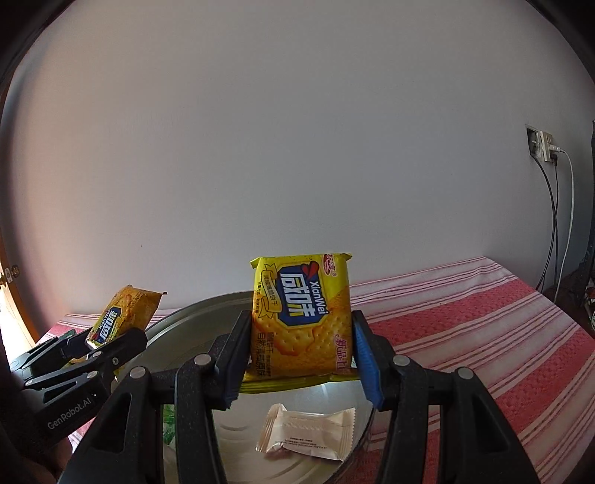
Relative to the camera, the surface at column 369, row 250 sits at a depth of 37.5 cm.
Relative to the camera, the surface at column 363, row 354 sits at a depth of 8.9 cm.
Relative to the camera, the surface at column 143, row 134 sits at a depth of 29.2 cm.
Relative to the camera, the surface at column 410, row 89 sits at a depth of 27.2 cm.
Relative to the camera, the surface at column 148, row 250 sits at a depth of 37.1 cm.
Relative to the camera, the surface at column 364, row 216 sits at a depth of 35.4 cm.
The distance separating the surface at column 143, row 134 and the surface at column 363, row 354 is roughly 44.6 cm.
The depth at the surface at column 299, row 185 is 33.6 cm.
